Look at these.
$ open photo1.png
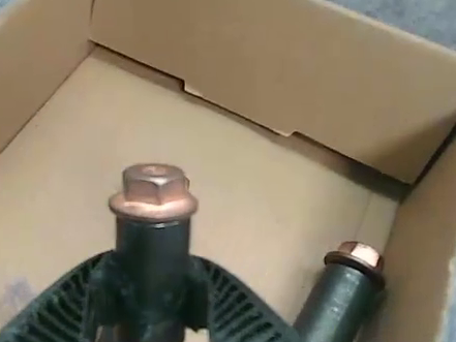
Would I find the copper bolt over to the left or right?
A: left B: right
A
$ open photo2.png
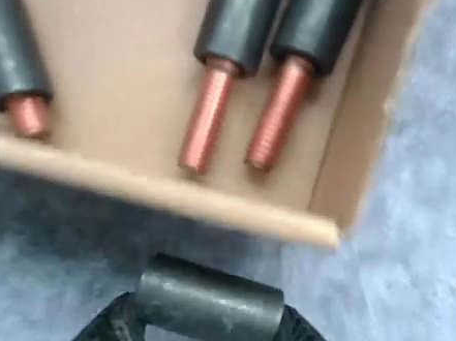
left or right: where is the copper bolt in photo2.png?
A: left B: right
B
